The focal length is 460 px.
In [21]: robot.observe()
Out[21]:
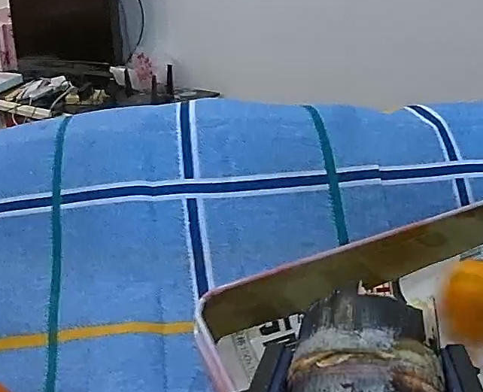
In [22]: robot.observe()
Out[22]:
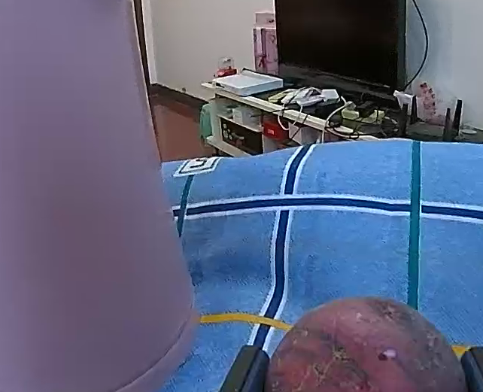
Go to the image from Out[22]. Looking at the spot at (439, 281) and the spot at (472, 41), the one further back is the spot at (472, 41).
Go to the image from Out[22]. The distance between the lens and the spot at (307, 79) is two thousand thirty-eight millimetres.
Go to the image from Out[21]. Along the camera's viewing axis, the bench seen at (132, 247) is two hundred thirty-six millimetres out.
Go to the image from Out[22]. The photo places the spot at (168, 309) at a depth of two hundred seventeen millimetres.
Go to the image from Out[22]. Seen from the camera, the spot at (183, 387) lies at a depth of two hundred seven millimetres.
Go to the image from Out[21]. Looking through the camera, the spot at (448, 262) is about two hundred sixteen millimetres away.
